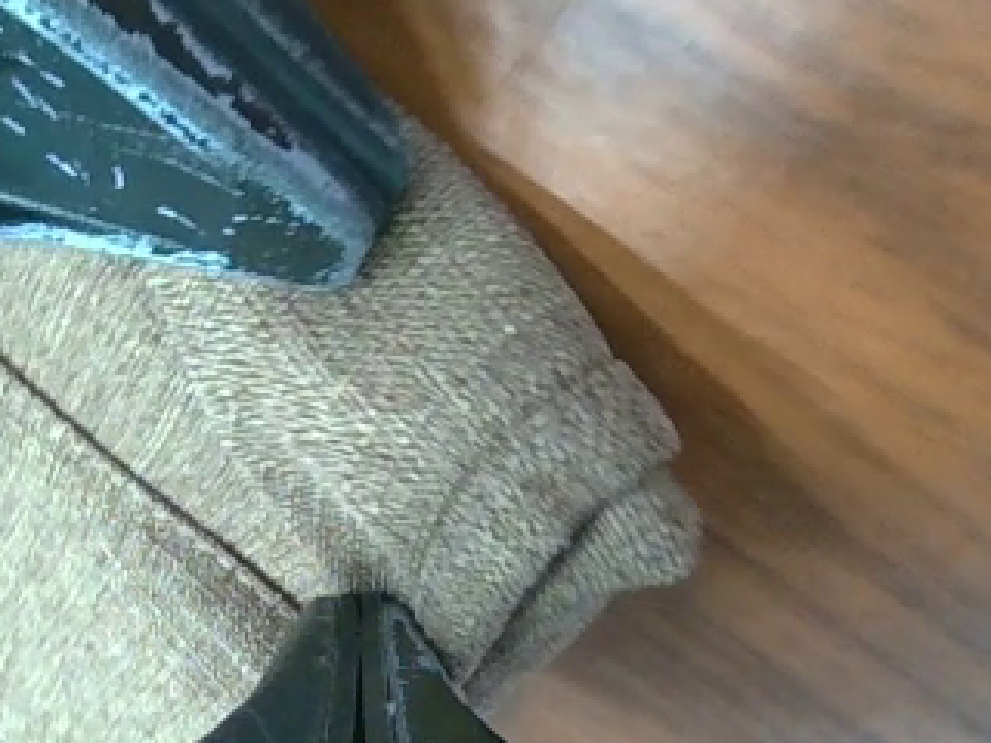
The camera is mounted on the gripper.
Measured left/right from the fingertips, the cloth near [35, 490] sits 4.6 cm left.
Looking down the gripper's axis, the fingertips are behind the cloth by 2.6 cm.
